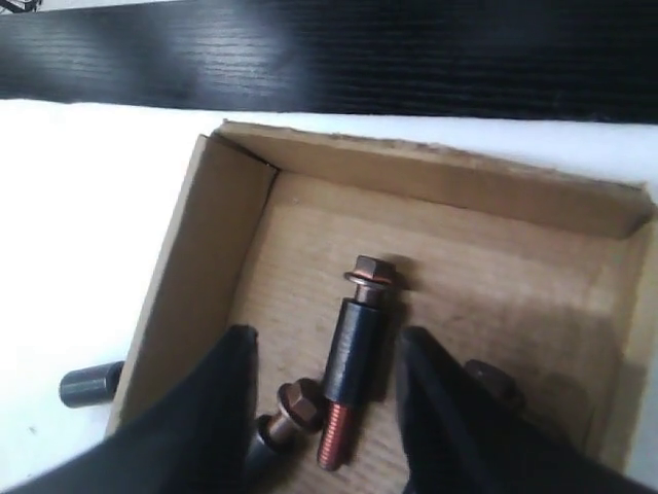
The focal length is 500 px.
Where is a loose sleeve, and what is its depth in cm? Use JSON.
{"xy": [90, 384], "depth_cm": 23.9}
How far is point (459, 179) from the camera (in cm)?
15.7
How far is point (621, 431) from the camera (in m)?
0.12
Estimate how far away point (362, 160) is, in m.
0.17
